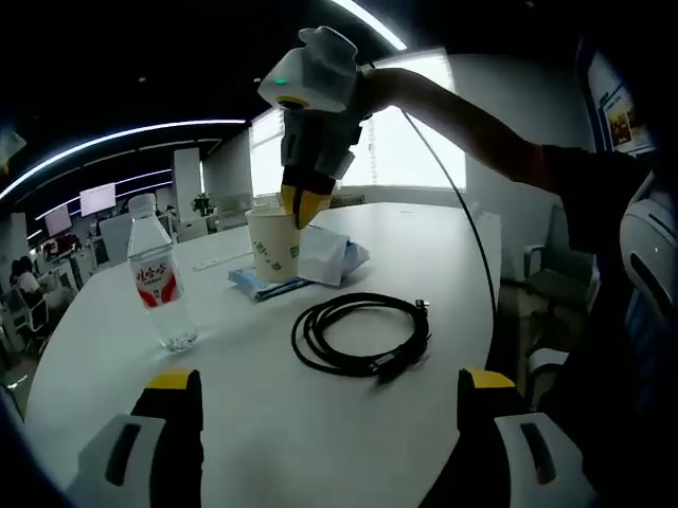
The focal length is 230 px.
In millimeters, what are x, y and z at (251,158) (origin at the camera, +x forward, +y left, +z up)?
(4347, 1902, 2455)

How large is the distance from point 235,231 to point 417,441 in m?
1.057

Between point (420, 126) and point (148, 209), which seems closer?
point (148, 209)

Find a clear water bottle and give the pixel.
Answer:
(157, 291)

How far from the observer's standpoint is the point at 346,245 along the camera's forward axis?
366mm

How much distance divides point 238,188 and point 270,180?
4.389 ft

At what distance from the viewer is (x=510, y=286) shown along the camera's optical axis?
70.46 inches

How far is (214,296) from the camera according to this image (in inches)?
13.11

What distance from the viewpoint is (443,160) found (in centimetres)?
197.4

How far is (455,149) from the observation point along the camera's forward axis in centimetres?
183.7

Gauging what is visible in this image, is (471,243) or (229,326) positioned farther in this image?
(471,243)

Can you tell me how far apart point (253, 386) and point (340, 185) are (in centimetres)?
318.7

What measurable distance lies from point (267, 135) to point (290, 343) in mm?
4791

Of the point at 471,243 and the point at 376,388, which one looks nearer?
the point at 376,388

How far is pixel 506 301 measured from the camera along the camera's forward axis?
61.24 inches

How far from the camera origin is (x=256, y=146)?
4.143 metres

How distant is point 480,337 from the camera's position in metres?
0.199

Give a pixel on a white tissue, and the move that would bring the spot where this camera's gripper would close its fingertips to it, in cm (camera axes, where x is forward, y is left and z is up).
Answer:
(318,262), offset (24.1, 2.7, 5.7)

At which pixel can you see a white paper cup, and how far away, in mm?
[273, 243], 240 mm

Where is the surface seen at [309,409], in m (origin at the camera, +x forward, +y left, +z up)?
(0.145, 0.020, -0.108)

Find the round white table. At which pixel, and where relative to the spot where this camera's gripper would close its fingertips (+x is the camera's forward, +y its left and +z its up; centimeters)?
(318, 423), offset (0.7, 1.0, -6.2)

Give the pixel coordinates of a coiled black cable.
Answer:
(366,333)
